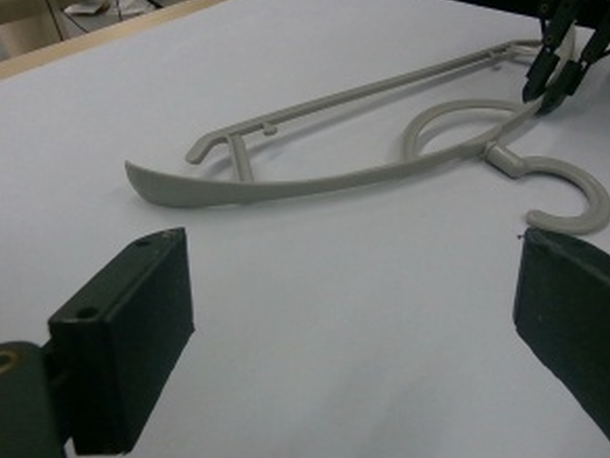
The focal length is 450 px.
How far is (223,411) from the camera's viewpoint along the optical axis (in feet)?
0.602

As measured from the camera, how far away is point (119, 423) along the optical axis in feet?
0.230

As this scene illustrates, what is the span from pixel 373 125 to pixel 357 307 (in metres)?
0.169

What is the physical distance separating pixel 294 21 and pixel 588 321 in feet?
1.602

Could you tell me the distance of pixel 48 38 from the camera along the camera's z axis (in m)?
1.540

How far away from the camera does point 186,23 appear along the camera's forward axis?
1.616 feet

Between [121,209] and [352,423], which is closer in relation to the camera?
[352,423]

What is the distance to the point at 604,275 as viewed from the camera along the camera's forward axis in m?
0.075

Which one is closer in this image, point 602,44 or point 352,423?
point 352,423

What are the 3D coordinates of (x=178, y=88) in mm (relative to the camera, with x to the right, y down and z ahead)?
(-108, -120, 385)

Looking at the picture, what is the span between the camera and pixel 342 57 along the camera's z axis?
428mm

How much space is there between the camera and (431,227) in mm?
260

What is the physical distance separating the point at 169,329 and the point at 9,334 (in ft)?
0.550

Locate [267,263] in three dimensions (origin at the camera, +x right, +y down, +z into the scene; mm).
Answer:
(-20, 18, 241)

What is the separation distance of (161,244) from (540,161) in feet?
0.936

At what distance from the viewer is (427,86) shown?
386 millimetres

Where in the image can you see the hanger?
(344, 169)

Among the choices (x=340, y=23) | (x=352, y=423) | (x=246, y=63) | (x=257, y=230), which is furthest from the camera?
(x=340, y=23)
